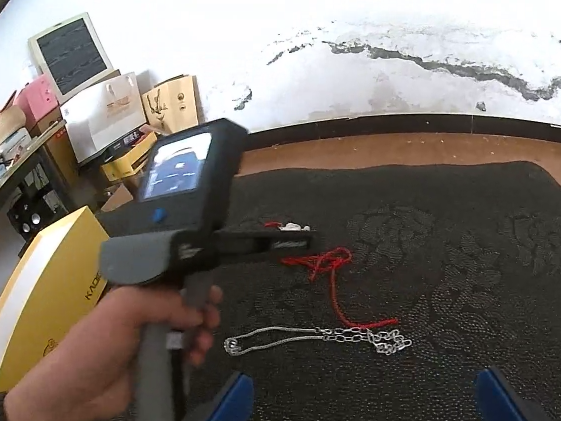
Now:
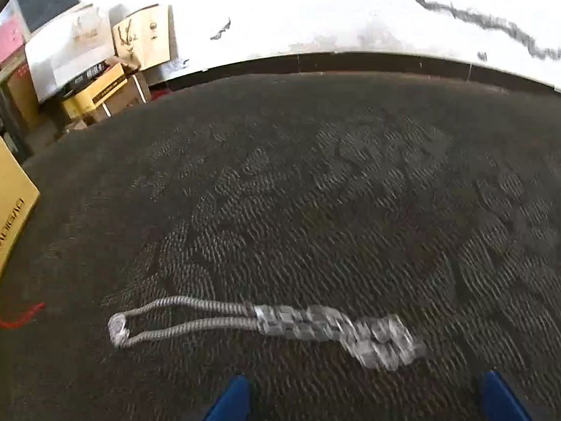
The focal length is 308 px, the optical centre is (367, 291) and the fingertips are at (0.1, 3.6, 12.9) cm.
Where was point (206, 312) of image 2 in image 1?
[293, 333]
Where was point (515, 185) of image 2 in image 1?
[472, 244]
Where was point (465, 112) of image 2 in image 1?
[447, 192]
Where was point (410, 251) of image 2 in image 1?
[405, 295]
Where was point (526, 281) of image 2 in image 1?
[473, 304]
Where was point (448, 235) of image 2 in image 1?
[426, 283]
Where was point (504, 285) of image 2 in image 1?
[458, 308]
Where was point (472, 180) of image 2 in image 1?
[443, 246]
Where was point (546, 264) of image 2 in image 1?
[488, 293]
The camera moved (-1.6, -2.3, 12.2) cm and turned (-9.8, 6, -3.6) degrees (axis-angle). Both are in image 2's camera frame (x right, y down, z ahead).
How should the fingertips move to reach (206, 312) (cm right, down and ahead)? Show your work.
In image 1: (293, 333)
Lens distortion: too large to triangulate
Depth by eye ≈ 13.4 cm
Right of the camera ≈ -7.8 cm
Down from the camera ≈ 1.0 cm
From the fingertips = (right, down, depth) - fingertips = (-7.8, 1.0, 13.4) - (0.1, 3.6, 12.9) = (-7.9, -2.6, 0.5) cm
Is that point where the fingertips would close? no
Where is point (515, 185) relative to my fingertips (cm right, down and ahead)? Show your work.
In image 1: (472, 244)
Lens distortion: too large to triangulate
Depth by eye ≈ 17.5 cm
Right of the camera ≈ 9.7 cm
Down from the camera ≈ -6.9 cm
From the fingertips = (right, down, depth) - fingertips = (9.7, -6.9, 17.5) - (0.1, 3.6, 12.9) = (9.6, -10.5, 4.6) cm
Is that point where the fingertips would close? no
